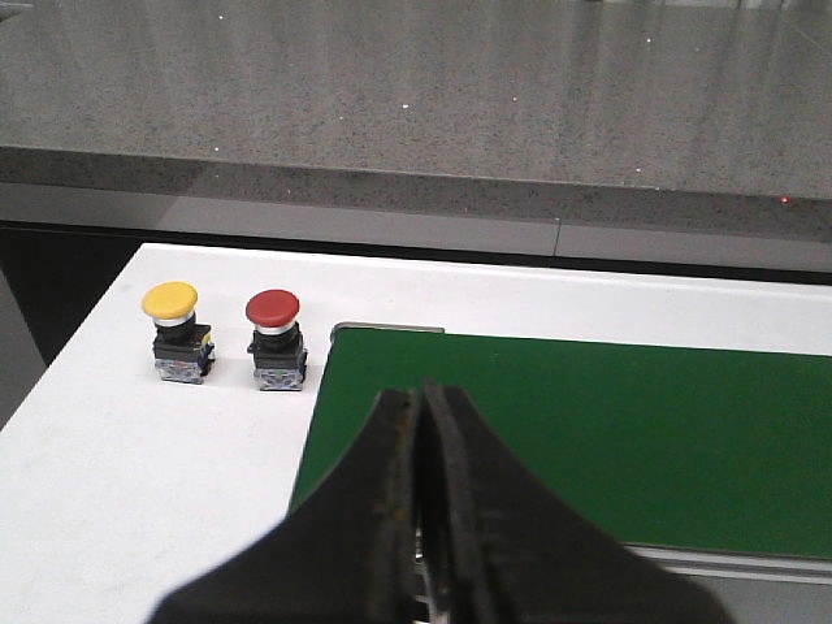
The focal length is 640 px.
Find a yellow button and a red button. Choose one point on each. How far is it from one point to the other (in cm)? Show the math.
Yellow button: pixel (172, 299), depth ≈ 46.5 cm
Red button: pixel (273, 308), depth ≈ 46.0 cm
Offset across the image ≈ 7.4 cm
Depth offset = 46.5 − 46.0 = 0.5 cm
Total distance = √(offset across the image² + depth offset²) = √(7.4² + 0.5²) = 7.4 cm
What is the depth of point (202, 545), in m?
0.40
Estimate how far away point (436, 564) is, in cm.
16.9
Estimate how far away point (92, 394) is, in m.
0.49
